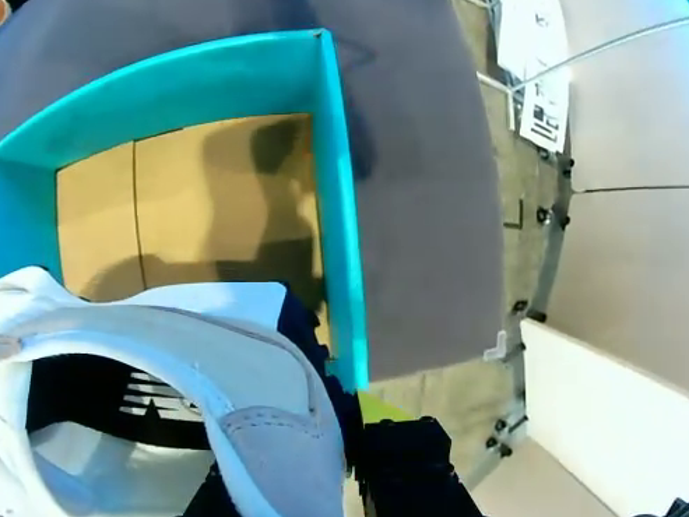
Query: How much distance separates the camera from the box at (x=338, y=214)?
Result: roughly 19.8 cm
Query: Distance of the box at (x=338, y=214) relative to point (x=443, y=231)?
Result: roughly 18.9 cm
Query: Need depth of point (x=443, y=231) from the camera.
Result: roughly 34.2 cm
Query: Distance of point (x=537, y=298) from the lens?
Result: roughly 127.9 cm
